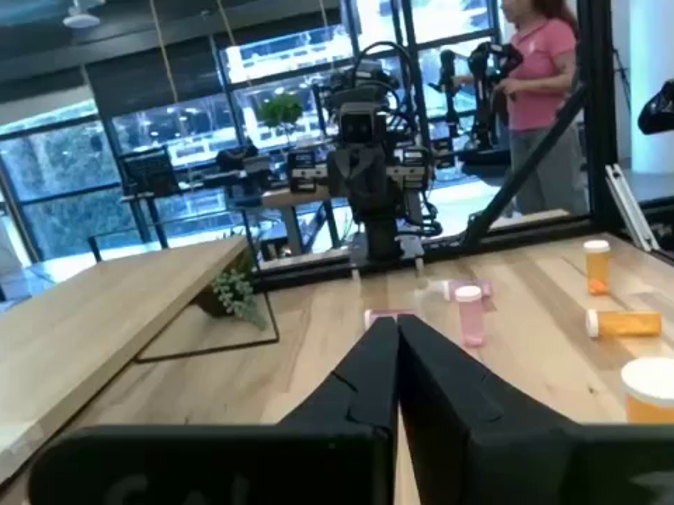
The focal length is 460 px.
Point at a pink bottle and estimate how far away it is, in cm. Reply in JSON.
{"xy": [469, 295], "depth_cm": 46.6}
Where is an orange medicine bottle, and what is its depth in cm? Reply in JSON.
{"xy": [597, 247], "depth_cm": 52.3}
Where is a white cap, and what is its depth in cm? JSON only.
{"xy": [666, 383], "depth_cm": 27.3}
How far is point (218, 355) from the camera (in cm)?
58.9
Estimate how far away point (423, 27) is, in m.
3.78
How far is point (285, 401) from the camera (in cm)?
45.6
